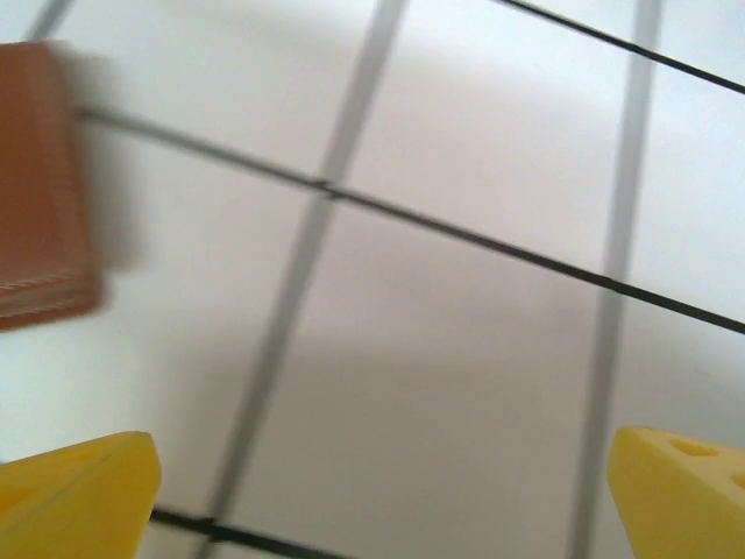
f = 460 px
What side-to-side motion aligns the claw with the holder near [41, 186]? Measure in centimetres.
Answer:
left 8.6 centimeters
how far ahead of the gripper tips is the holder near [41, 186] along its axis
Measure in centimetres.
Answer:
4.6 centimeters
State the up/down offset of the holder near [41, 186] from the gripper's pointing line in the tool frame. Measure in centimetres.
Answer:
up 4.3 centimeters
